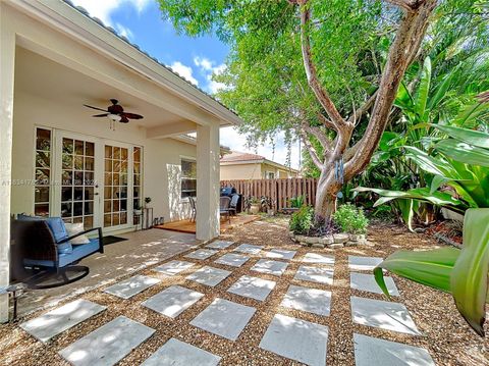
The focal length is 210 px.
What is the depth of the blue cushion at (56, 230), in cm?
282.1
